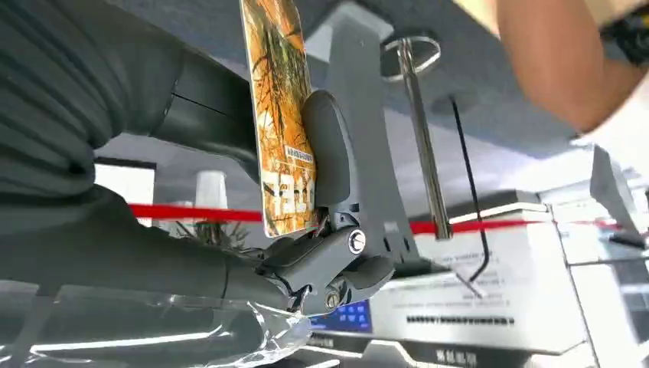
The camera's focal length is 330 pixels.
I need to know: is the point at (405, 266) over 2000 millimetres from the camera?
No.

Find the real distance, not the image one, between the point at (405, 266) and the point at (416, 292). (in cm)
I get 476.7 centimetres.

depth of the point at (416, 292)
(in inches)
214.0 inches.

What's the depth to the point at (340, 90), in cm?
Its depth is about 123.7 centimetres.

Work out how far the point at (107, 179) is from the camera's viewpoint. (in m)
About 2.278 metres.

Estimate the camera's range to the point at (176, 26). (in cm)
About 130.0 centimetres from the camera.

